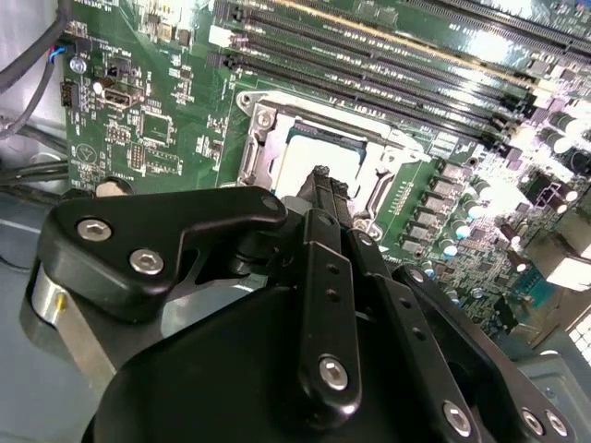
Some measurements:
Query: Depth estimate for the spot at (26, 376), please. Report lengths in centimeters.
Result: 16.6 cm
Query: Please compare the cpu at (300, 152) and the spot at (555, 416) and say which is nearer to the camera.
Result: the spot at (555, 416)
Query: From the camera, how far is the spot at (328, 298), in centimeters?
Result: 8.0 cm
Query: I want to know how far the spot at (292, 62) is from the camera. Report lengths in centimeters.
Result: 17.6 cm
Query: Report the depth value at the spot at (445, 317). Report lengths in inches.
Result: 4.1 in
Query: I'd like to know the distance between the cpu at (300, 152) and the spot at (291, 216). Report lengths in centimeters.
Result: 8.1 cm
